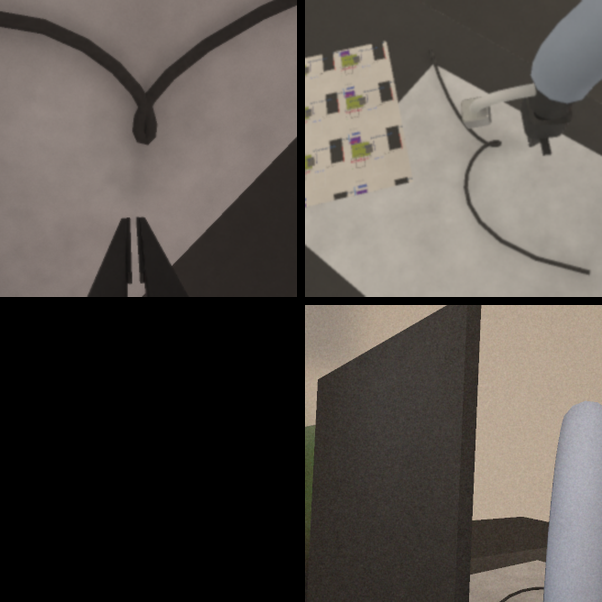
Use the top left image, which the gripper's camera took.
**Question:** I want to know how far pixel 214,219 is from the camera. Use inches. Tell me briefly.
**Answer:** Relative to the camera, pixel 214,219 sits at a depth of 5.9 in.

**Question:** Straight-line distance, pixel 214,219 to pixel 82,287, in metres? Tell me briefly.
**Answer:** distance from pixel 214,219 to pixel 82,287 is roughly 0.099 m

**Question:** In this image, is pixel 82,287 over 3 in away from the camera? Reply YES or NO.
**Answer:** YES

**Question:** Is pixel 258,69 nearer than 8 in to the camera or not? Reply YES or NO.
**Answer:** YES

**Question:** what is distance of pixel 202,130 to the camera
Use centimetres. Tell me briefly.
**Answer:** The distance from the camera to pixel 202,130 is 12.6 cm.

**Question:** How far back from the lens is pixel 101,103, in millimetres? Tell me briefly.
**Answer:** From the viewpoint of this photo, pixel 101,103 is 112 mm away.

